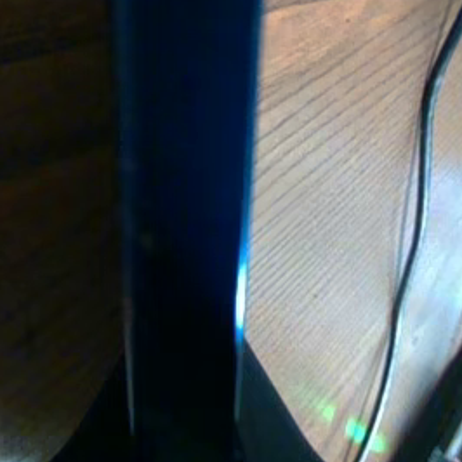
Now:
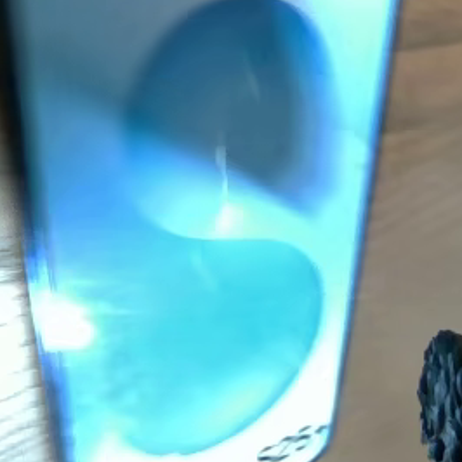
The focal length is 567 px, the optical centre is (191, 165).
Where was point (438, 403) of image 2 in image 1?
on the gripper
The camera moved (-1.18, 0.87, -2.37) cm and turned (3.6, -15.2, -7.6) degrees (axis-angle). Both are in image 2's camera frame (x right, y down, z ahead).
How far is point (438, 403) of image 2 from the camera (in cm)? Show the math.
In image 1: it moves with the camera, so can't triangulate
Depth ≈ 9.0 cm
